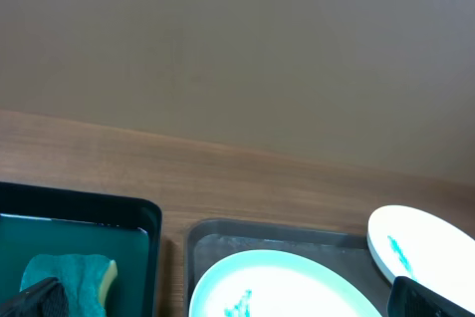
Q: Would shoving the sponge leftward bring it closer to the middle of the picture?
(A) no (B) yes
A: A
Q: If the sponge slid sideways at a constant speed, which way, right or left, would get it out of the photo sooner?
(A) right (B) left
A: B
